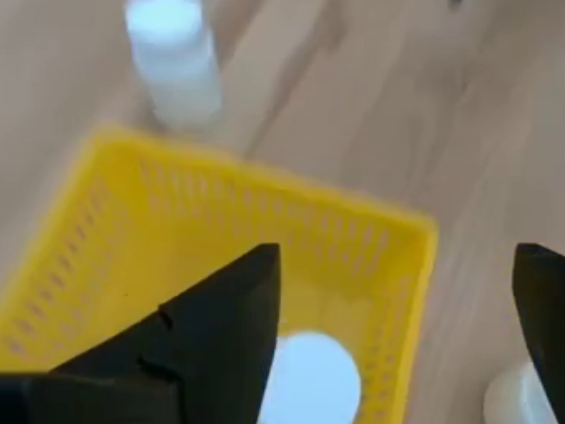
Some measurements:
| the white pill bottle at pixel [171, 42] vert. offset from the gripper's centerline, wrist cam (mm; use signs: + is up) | 25 |
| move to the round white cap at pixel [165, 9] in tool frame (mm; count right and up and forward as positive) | -95, 38, 169 |
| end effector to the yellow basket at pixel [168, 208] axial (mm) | 150 |
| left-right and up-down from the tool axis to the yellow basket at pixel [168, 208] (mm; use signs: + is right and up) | -98, -56 |
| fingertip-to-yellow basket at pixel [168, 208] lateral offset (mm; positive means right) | -98 |
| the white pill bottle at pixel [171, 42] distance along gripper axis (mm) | 156 |
